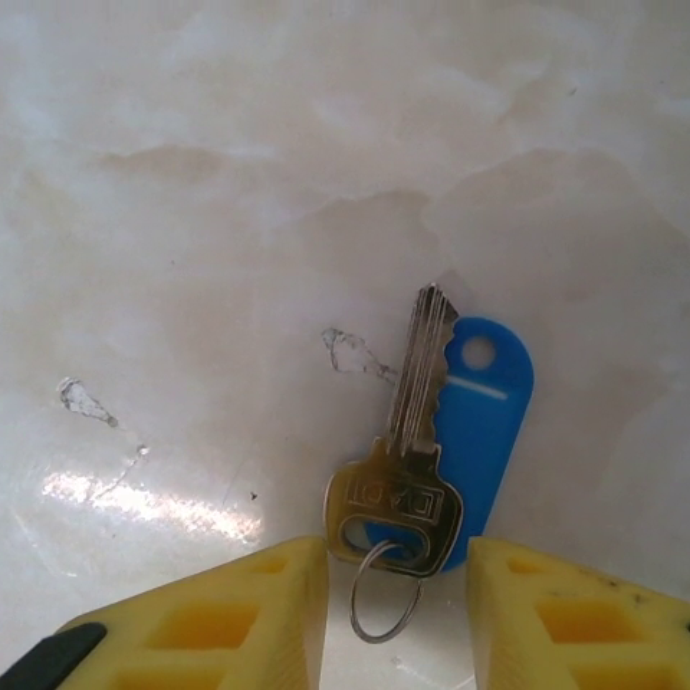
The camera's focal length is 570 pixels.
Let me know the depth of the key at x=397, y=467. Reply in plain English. The depth at the key at x=397, y=467 is 10.2 cm.
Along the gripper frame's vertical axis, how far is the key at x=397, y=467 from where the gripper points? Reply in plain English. For the arm to point straight at the key at x=397, y=467, its up/down shift in the gripper's own frame is 0.9 cm up.
